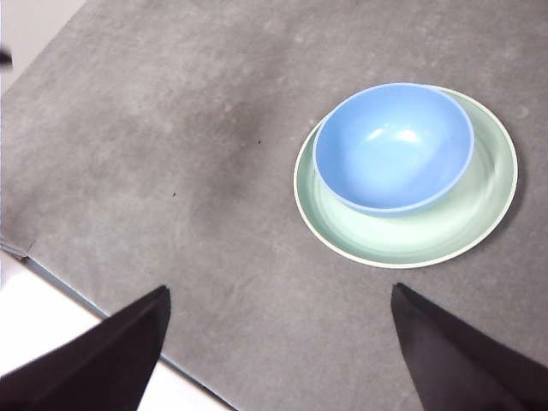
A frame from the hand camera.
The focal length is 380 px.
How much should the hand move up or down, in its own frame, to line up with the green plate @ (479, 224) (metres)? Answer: down: 0.062 metres
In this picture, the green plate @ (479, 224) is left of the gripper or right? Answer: right
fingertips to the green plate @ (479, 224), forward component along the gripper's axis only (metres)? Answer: 0.194 metres
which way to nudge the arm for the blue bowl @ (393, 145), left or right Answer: right
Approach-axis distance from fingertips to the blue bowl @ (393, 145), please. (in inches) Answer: 11.6 inches
